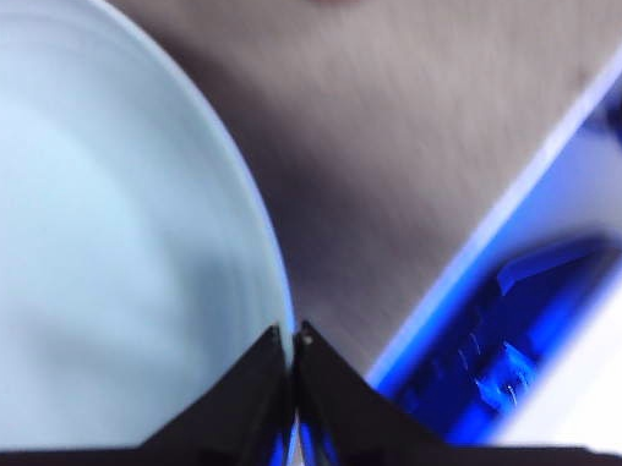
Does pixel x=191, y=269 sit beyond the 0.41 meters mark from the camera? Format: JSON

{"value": false}

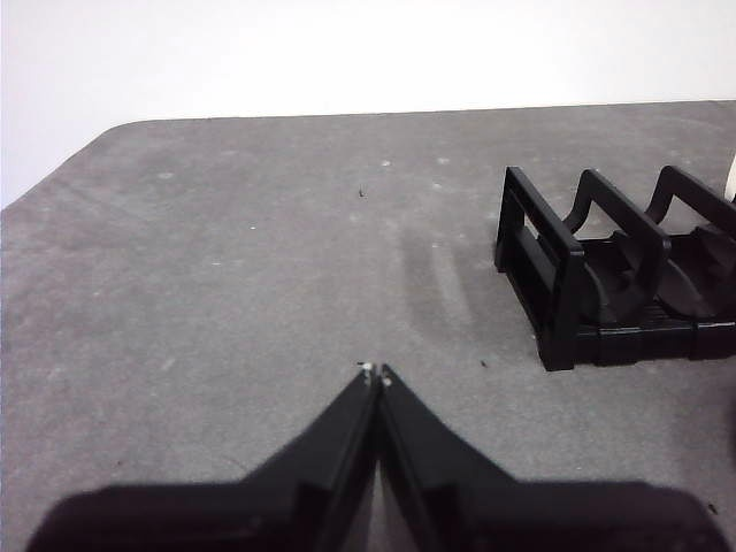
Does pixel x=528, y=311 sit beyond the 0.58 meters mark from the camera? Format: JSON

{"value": false}

